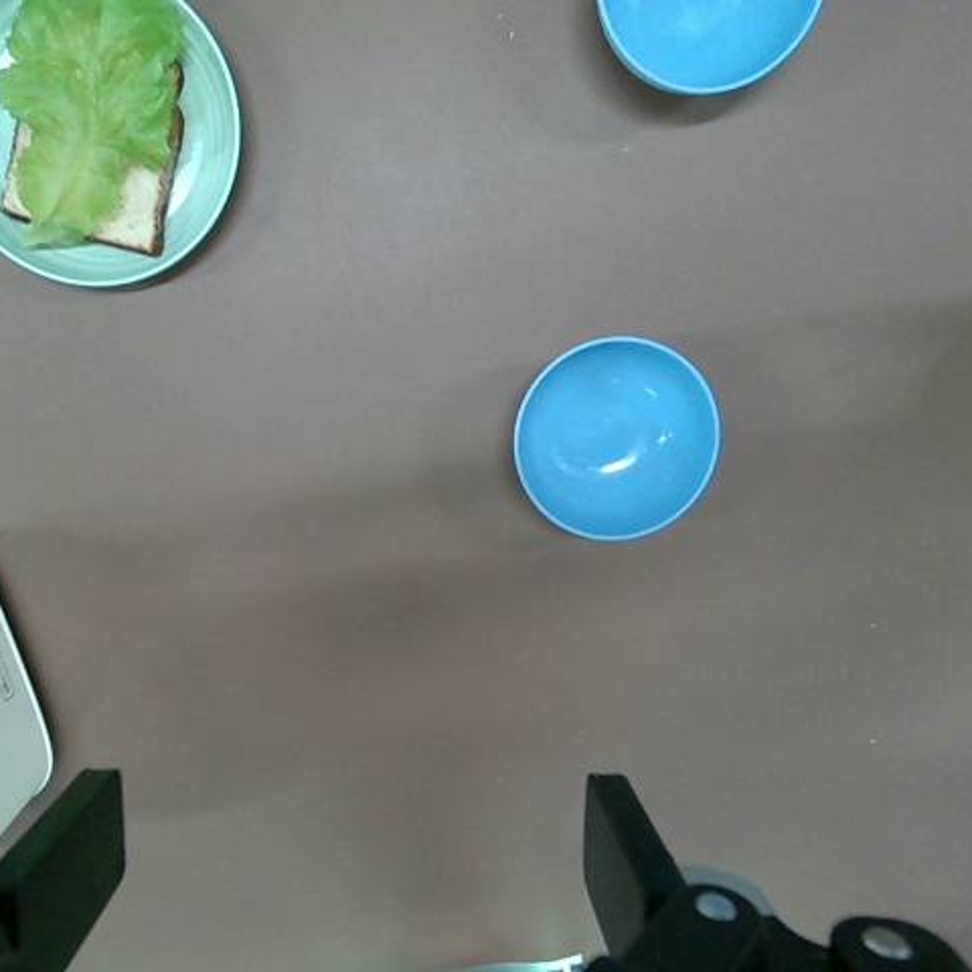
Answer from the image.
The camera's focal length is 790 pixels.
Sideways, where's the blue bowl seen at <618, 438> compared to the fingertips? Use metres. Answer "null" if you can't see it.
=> The lateral shift required before the jaws line up with the blue bowl seen at <618, 438> is 0.158 m to the right.
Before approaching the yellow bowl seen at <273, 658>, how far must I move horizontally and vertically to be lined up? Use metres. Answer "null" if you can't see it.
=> null
